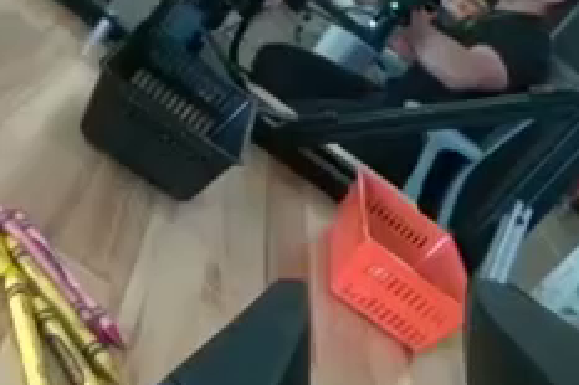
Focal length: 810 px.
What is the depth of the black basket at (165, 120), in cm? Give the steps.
Real span ≈ 10.4 cm
Opposite edges: (103, 73), (238, 161)
Span in pixels = √((238 - 103)² + (161 - 73)²) = 161 px
Depth = focal length · real span / span in pixels = 810 · 10.4 / 161 = 52.3 cm
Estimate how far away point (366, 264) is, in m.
0.601
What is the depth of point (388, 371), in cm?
57.2
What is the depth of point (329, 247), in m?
0.683
